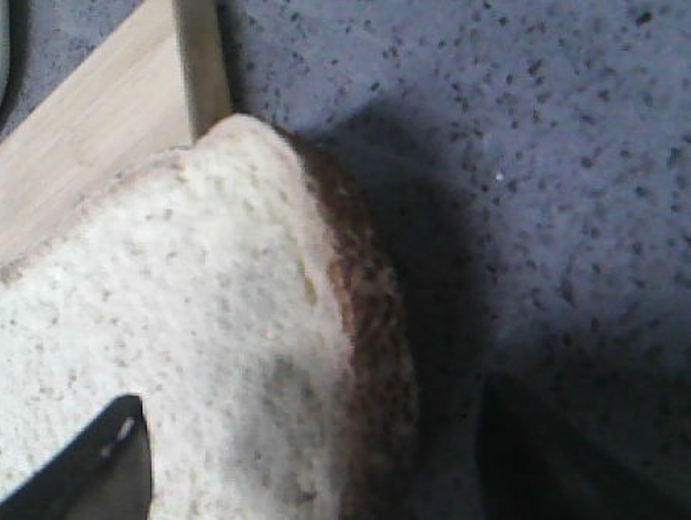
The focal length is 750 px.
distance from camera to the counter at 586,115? 13.8 centimeters
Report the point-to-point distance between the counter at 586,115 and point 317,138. 6.6 centimeters
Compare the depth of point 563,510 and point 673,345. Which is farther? Point 673,345
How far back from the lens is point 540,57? 14.6 centimeters
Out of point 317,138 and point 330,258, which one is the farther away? Point 317,138
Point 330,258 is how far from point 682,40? 6.9 centimeters
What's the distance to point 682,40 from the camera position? 12.9 centimeters
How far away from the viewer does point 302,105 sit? 18.8 centimeters
